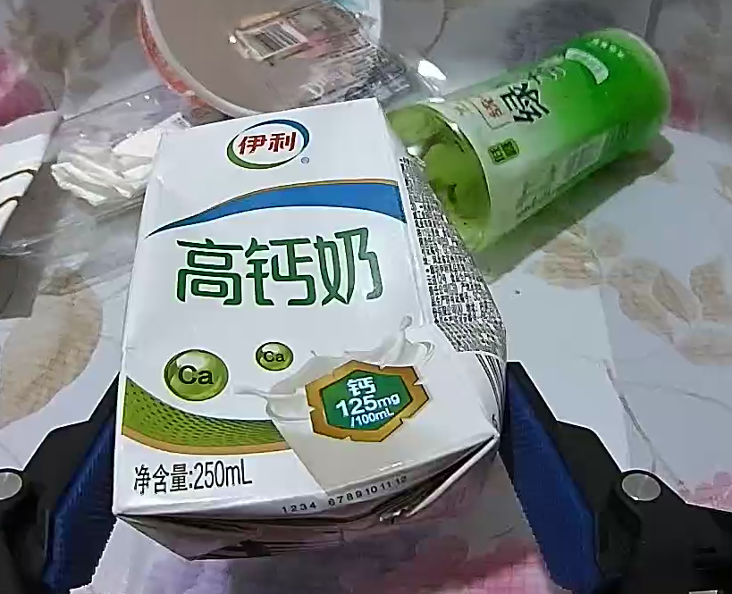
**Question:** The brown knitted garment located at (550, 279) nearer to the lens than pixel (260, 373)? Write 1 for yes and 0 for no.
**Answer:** The camera can't see the brown knitted garment from here.

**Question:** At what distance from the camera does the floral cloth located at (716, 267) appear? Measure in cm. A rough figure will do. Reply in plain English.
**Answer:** From the viewpoint of this photo, the floral cloth located at (716, 267) is 21 centimetres away.

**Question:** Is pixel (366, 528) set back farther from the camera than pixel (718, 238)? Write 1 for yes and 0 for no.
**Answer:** 0

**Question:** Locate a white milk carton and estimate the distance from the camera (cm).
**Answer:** (295, 311), 11 centimetres

